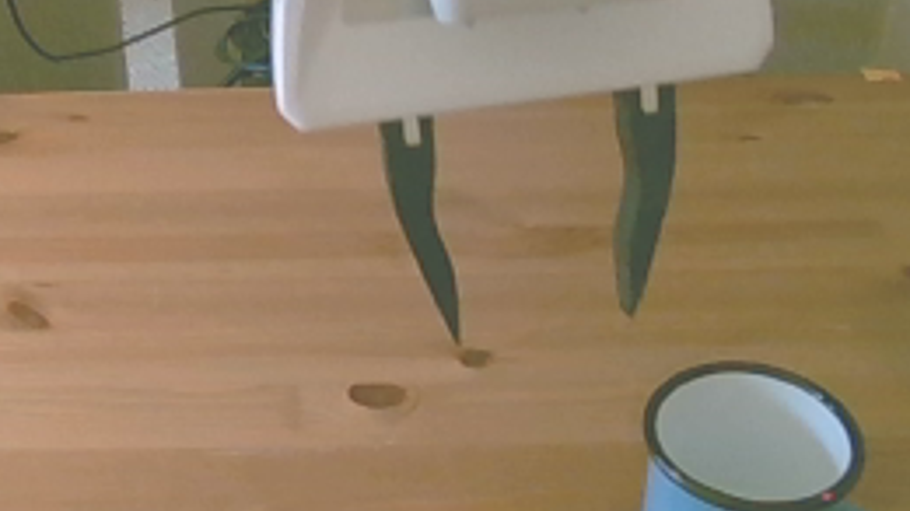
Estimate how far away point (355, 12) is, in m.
0.53
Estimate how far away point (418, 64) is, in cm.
53.8
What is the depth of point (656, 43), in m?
0.54
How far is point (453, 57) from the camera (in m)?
0.54
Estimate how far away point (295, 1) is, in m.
0.52
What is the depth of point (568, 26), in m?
0.54
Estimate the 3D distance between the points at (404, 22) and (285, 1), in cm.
4.8
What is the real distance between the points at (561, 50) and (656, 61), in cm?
3.9
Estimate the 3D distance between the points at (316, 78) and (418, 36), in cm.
4.3
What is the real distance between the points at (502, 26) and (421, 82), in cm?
3.8
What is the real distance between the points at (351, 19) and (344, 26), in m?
0.004
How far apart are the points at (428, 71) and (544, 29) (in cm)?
4.8
